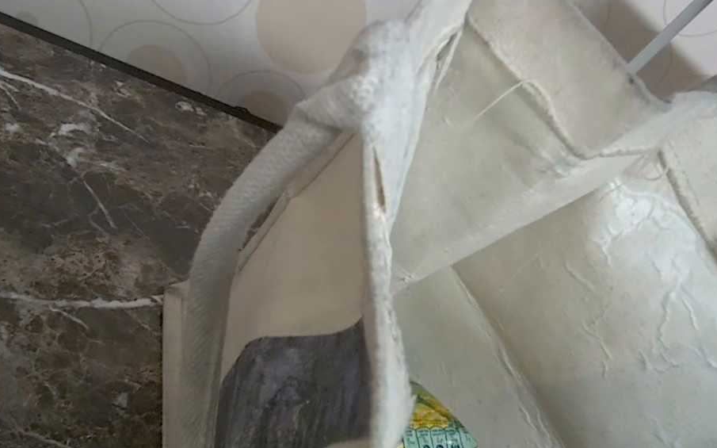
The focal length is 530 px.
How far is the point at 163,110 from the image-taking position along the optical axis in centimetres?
45.5

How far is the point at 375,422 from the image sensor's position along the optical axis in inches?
3.17

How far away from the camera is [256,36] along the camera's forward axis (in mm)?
498

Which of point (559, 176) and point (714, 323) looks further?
point (714, 323)

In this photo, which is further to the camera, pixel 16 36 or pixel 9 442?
pixel 16 36

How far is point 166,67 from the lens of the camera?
0.50m

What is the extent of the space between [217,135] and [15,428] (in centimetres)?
27.4

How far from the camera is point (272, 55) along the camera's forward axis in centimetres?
51.6

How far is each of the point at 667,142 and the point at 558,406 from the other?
15.2 centimetres

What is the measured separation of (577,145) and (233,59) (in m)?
0.39

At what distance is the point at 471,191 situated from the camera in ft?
0.77

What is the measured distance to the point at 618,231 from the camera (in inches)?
10.36

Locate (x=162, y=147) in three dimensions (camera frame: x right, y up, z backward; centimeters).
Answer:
(-16.3, 6.0, -43.2)

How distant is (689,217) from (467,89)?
13.0 cm

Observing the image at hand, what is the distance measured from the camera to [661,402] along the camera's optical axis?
0.907 ft

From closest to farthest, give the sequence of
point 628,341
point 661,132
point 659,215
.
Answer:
1. point 661,132
2. point 659,215
3. point 628,341

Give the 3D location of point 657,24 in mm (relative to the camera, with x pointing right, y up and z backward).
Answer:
(309, 194, -556)

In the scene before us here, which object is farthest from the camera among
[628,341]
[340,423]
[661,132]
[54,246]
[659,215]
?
[54,246]

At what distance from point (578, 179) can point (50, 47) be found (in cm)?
41.3

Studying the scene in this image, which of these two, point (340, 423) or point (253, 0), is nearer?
point (340, 423)

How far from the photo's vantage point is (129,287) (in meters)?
0.35

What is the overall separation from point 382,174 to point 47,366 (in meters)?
0.27

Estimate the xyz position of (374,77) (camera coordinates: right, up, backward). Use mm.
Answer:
(3, 31, -118)
